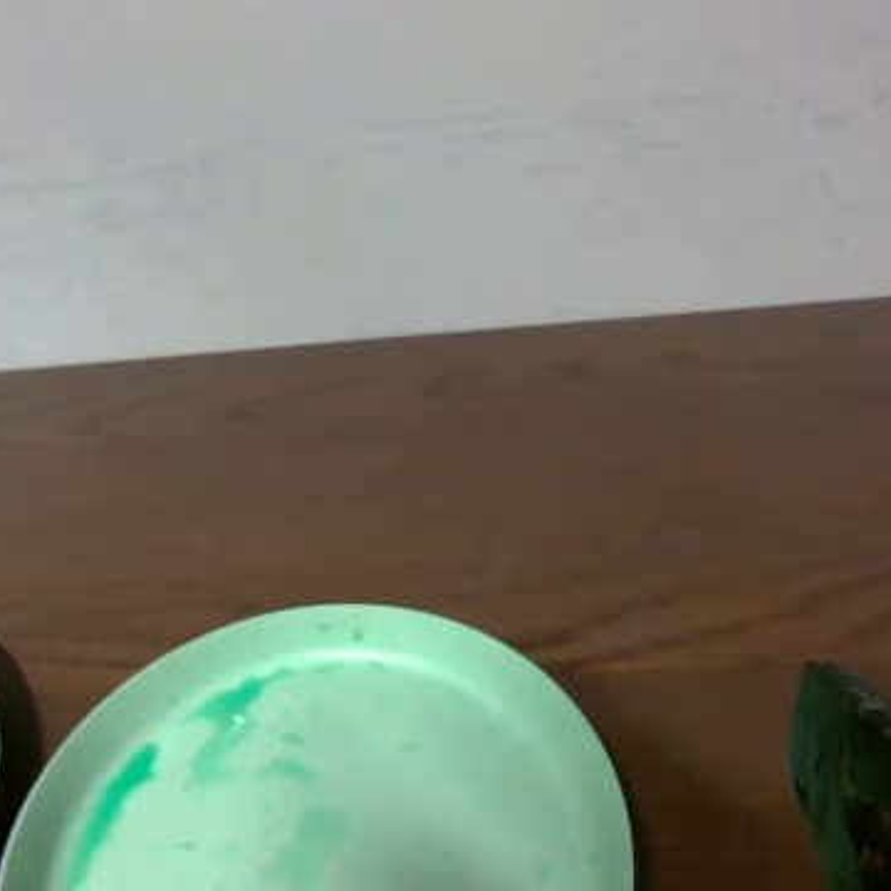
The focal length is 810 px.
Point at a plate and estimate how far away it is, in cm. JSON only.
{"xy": [342, 751], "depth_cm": 28.8}
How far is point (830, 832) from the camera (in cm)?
8.7
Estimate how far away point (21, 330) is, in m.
0.627
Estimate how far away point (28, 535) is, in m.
0.443
